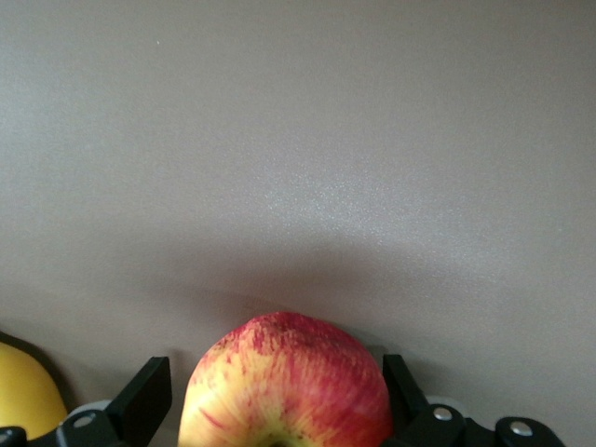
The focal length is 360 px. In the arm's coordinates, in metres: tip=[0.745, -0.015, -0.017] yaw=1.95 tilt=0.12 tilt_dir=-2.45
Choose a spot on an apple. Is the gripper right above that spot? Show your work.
Apple: at (284, 387)
Spot straight below the gripper: (278, 363)
Offset right in the image ≈ 0.009 m
Offset up in the image ≈ 0.014 m (as if seen from straight overhead; perspective puts the point's pixel below the landing spot)
Image right, in the arm's axes = (cos(yaw), sin(yaw)) = (cos(1.95), sin(1.95)) = (-0.370, 0.929)
Image up, in the arm's axes = (-sin(yaw), cos(yaw)) = (-0.929, -0.370)
Move = offset right · image right + offset up · image up = 0.009 · (-0.370, 0.929) + 0.014 · (-0.929, -0.370) = (-0.016, 0.003) m
Goal = tip + move = (0.745, -0.015) + (-0.016, 0.003) = (0.729, -0.012) m
Length of the move = √((-0.016)² + 0.003²) = 0.016 m
Lined up (within 0.02 m)? 0.016 < 0.02, so yes
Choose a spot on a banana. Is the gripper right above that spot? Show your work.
Banana: at (24, 396)
Spot straight below the gripper: (278, 363)
Offset right in the image ≈ -0.096 m
Offset up in the image ≈ -0.003 m
Image right, in the arm's axes = (cos(yaw), sin(yaw)) = (cos(1.95), sin(1.95)) = (-0.370, 0.929)
Image up, in the arm's axes = (-sin(yaw), cos(yaw)) = (-0.929, -0.370)
Move = offset right · image right + offset up · image up = -0.096 · (-0.370, 0.929) + (-0.003) · (-0.929, -0.370) = (0.038, -0.088) m
Goal = tip + move = (0.745, -0.015) + (0.038, -0.088) = (0.783, -0.103) m
Length of the move = √(0.038² + (-0.088)²) = 0.096 m
Lined up (within 0.02 m)? 0.096 ≥ 0.02, so no
